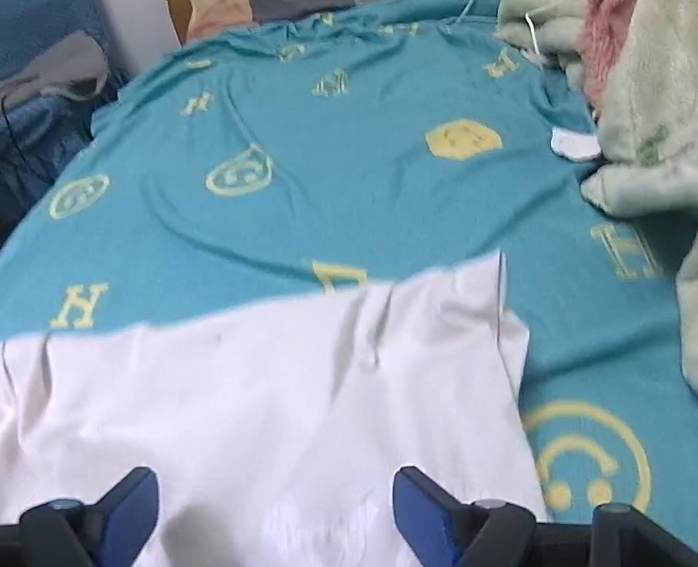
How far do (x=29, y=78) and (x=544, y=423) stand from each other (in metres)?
1.220

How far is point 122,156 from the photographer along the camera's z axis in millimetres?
613

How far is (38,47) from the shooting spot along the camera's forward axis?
1190 mm

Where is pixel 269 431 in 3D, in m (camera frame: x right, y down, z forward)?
(-0.031, 0.059, 0.222)

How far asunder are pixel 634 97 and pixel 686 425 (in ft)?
0.792

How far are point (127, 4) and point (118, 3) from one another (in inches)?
0.86

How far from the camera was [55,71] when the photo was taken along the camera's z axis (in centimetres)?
105.7

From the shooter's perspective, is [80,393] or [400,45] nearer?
[80,393]

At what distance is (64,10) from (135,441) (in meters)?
1.321

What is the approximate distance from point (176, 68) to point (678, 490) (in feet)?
2.891

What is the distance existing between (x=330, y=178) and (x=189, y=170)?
165mm

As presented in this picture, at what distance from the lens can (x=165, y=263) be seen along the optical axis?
0.410 metres

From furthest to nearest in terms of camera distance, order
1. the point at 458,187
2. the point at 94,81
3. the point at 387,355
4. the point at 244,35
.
the point at 94,81, the point at 244,35, the point at 458,187, the point at 387,355

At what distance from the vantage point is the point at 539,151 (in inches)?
18.06

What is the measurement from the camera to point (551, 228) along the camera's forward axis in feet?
1.223

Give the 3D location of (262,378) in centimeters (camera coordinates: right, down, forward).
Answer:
(-3.8, 4.1, 24.5)

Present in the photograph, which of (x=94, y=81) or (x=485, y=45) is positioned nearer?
(x=485, y=45)

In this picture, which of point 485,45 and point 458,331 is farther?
point 485,45

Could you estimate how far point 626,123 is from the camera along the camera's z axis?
14.89 inches

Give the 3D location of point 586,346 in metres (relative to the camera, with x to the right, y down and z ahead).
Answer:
(0.125, 0.030, 0.280)

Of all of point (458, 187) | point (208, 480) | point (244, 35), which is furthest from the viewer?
point (244, 35)

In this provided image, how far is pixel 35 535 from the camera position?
0.073m

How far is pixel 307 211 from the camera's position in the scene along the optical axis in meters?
0.424
